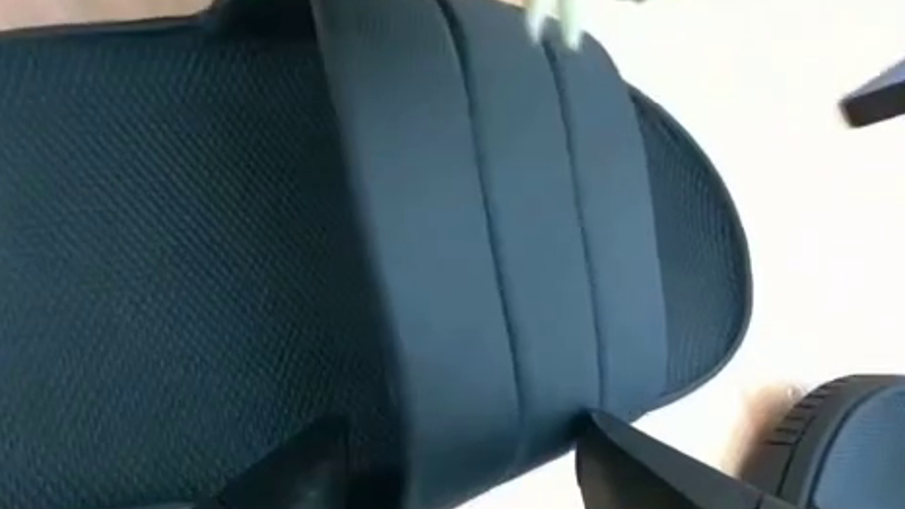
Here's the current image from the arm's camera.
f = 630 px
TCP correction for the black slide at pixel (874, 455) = right by 0.128 meters; down by 0.042 meters
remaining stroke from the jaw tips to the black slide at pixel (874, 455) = 0.062 meters
